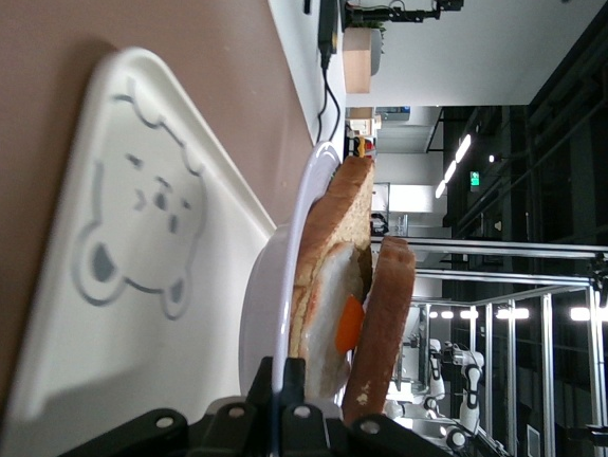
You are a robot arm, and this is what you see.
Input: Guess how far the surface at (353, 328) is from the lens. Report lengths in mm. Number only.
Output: 205
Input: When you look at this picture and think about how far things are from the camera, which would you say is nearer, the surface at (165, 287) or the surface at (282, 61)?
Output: surface at (165, 287)
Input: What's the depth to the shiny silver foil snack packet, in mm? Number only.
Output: Not in this picture.
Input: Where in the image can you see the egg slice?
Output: (325, 298)
